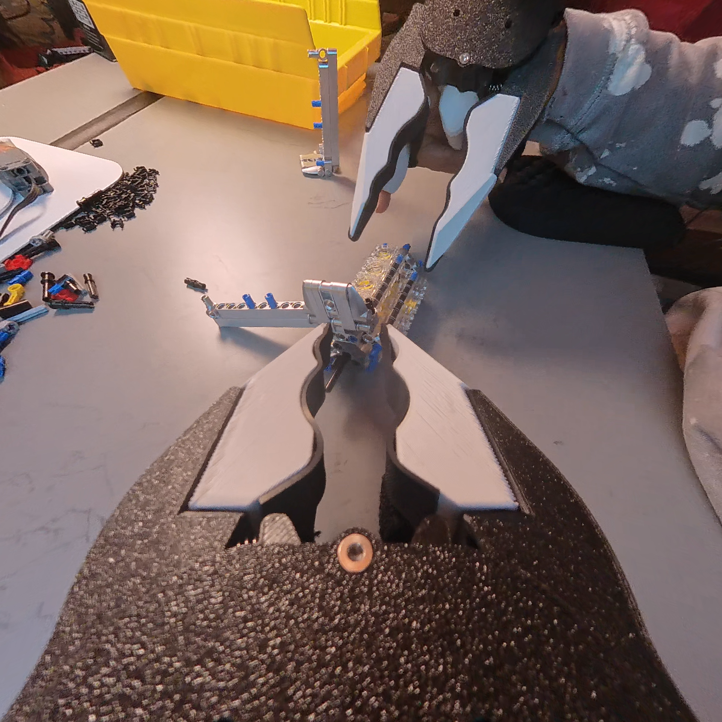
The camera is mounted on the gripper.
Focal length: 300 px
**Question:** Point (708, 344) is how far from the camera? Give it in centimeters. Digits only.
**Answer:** 20.7

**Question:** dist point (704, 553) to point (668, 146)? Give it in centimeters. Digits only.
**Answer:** 30.1

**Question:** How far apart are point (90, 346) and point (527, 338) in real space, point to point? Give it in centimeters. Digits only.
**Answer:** 30.3

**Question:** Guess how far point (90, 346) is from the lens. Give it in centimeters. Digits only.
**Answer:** 19.9

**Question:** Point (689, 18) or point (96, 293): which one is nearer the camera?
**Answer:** point (96, 293)

